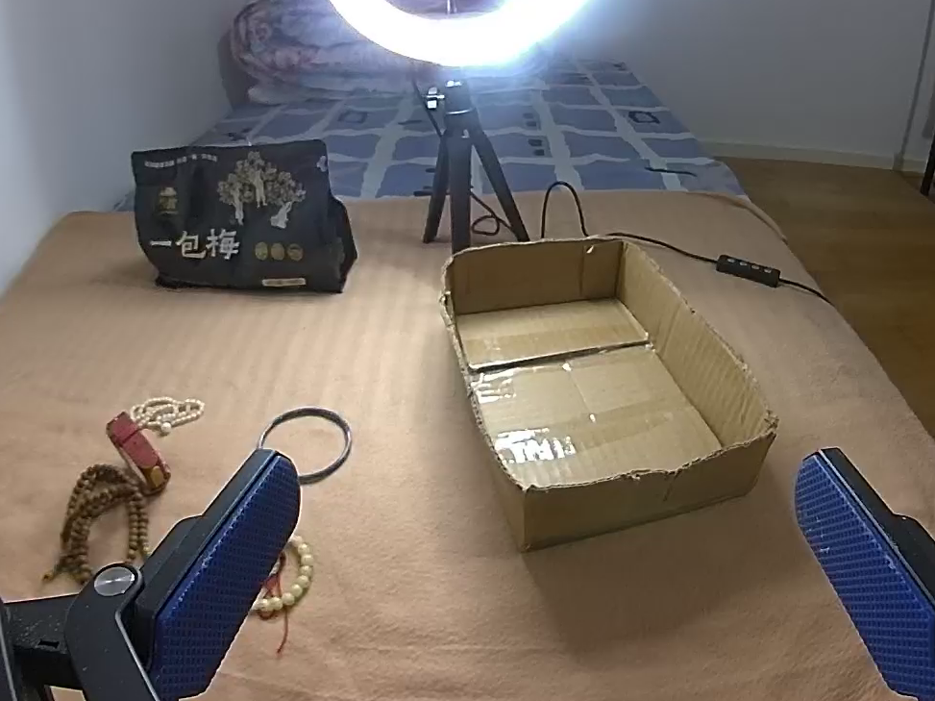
For the cardboard box @ (615, 413), the width is 7.3 in.
Of the cardboard box @ (615, 413) and the black printed bag, the one farther from the camera is the black printed bag.
The segment joining the black printed bag @ (231, 217) and the cardboard box @ (615, 413) has a length of 16.2 in.
